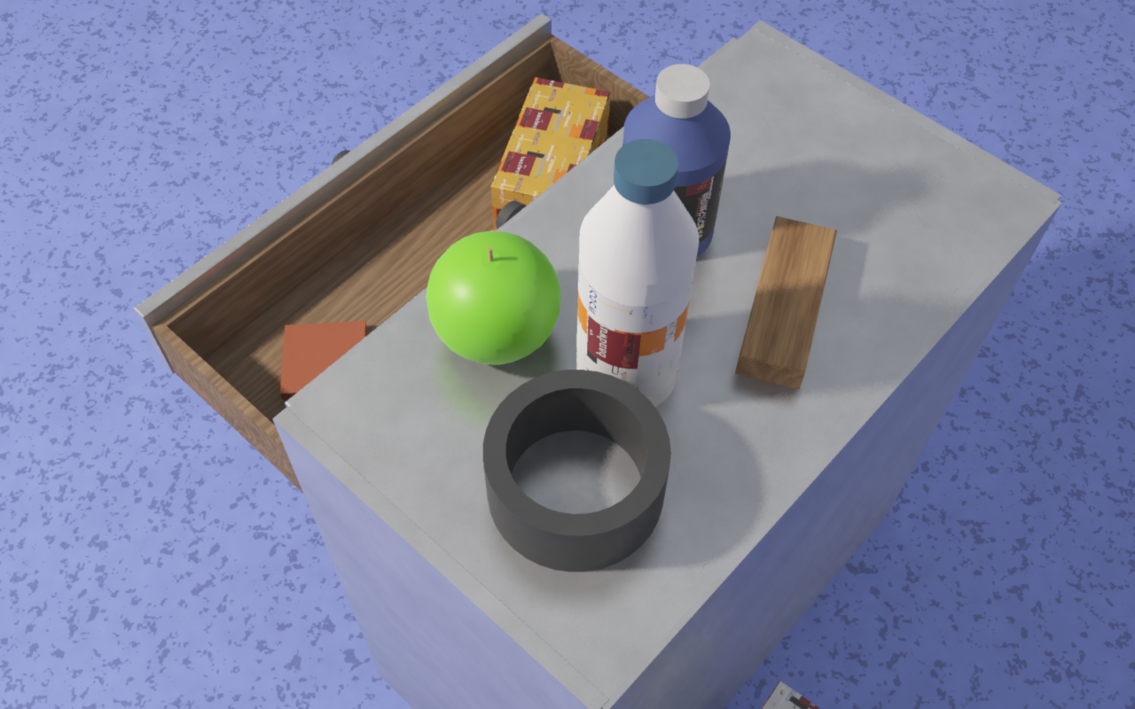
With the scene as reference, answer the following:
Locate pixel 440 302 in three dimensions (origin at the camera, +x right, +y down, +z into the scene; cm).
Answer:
(-7.2, -3.0, 65.6)

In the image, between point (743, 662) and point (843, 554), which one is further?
point (843, 554)

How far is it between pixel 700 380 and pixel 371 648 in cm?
46.4

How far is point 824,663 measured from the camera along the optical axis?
1.093 m

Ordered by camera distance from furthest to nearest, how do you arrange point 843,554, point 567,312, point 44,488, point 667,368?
point 44,488
point 843,554
point 567,312
point 667,368

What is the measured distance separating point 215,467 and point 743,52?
27.41 inches

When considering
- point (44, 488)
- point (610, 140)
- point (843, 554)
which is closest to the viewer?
point (610, 140)

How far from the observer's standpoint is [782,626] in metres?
1.032

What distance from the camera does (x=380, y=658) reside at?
1003mm

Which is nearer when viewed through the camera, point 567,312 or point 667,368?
point 667,368

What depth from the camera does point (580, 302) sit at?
0.625 metres

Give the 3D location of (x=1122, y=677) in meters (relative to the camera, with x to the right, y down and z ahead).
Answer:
(0.523, 0.305, 1.087)

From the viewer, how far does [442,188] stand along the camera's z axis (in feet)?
3.351

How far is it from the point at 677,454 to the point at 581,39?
1014 millimetres

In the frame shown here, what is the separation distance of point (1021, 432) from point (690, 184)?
713 millimetres

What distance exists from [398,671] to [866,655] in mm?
445

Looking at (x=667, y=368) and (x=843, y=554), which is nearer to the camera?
(x=667, y=368)

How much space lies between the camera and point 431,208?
100.8 cm

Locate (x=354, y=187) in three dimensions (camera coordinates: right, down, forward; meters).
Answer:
(-0.173, -0.136, 0.937)

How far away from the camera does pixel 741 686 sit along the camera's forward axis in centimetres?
107.5

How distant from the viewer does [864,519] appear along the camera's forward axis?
3.389 ft

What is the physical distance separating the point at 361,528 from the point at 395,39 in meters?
1.011

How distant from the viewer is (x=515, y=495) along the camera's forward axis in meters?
0.599
